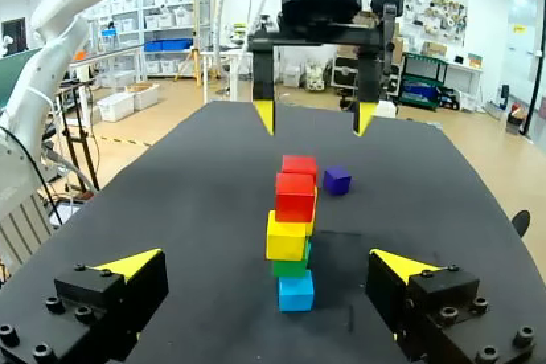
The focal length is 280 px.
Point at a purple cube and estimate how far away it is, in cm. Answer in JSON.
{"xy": [337, 178], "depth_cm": 40.1}
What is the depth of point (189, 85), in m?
4.152
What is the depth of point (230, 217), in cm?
35.6
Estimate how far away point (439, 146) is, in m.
0.592
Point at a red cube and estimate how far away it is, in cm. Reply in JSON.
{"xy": [292, 188], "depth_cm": 21.6}
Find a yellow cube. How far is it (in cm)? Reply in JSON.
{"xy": [284, 237], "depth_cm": 21.1}
